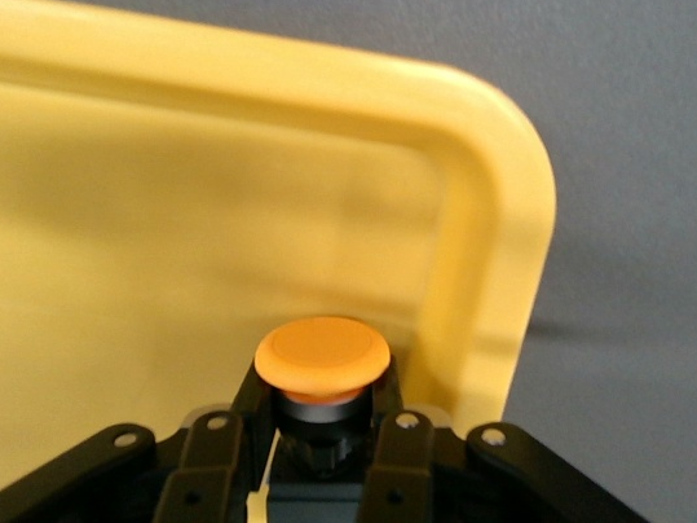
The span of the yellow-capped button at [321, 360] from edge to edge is 3.6 cm.
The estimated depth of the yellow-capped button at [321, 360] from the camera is 13.0 cm.
